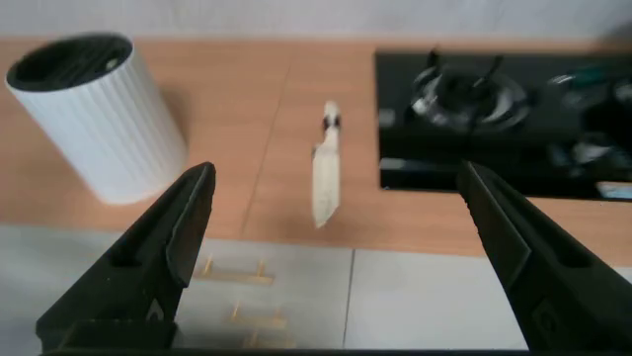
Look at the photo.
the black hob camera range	559 millimetres
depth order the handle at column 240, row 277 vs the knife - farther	the knife
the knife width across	41 millimetres
